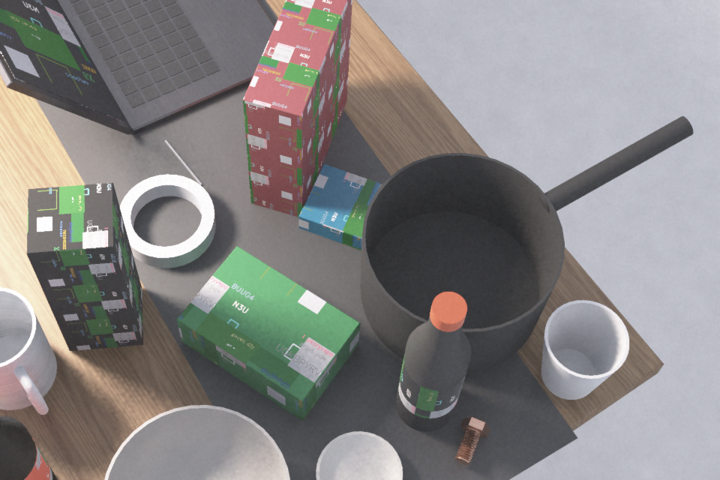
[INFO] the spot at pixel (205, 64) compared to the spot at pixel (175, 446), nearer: the spot at pixel (175, 446)
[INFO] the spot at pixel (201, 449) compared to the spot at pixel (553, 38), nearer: the spot at pixel (201, 449)
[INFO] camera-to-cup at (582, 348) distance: 1.24 m
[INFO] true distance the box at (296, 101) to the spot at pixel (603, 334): 0.38 m
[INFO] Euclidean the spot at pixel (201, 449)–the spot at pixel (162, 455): 0.04 m
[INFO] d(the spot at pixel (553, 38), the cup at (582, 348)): 1.42 m
